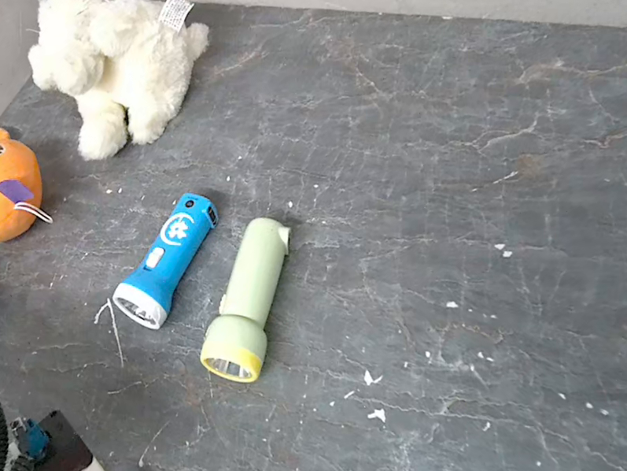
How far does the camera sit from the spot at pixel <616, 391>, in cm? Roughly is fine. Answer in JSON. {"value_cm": 36}
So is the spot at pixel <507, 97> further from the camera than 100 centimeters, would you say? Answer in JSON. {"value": false}
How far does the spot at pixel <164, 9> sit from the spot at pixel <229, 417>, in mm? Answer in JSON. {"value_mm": 367}
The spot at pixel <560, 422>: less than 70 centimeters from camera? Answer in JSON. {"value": true}
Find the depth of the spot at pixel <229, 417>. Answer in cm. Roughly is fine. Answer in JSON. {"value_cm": 39}
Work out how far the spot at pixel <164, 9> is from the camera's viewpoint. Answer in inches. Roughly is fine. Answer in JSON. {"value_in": 20}
